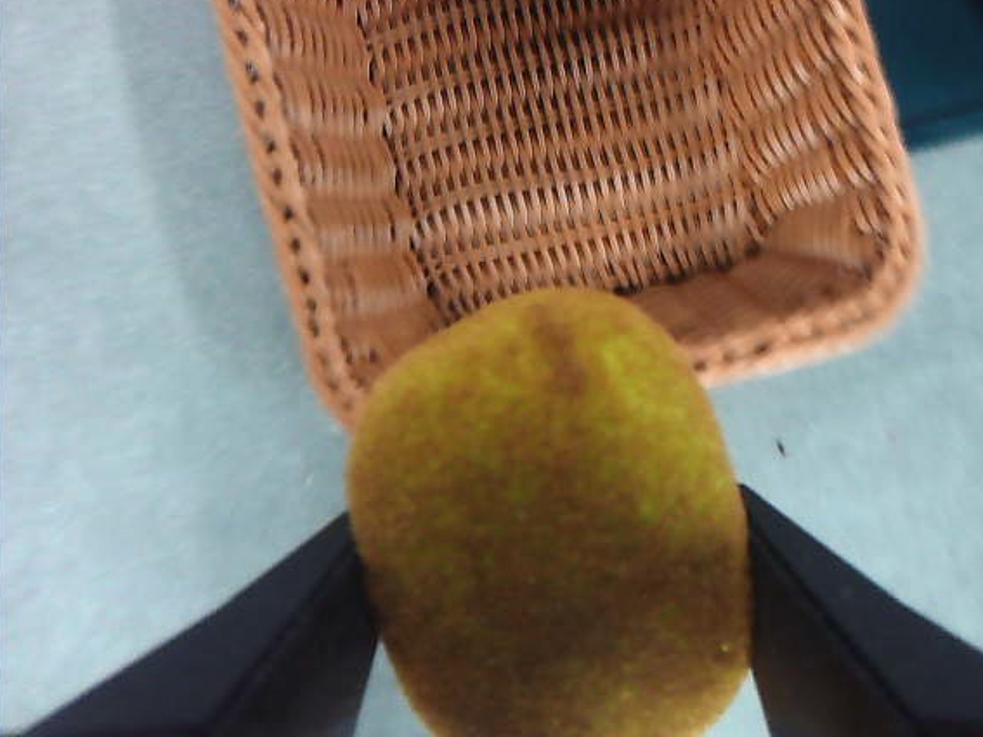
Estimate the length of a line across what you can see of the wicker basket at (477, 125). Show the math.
True span: about 19.9 cm
Edge pixels: (253, 165), (889, 93)
Apparent span = sqrt((889 - 253)^2 + (165 - 93)^2) = 640 px
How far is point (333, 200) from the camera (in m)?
0.260
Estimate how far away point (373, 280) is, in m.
0.271
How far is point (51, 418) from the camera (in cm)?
30.4
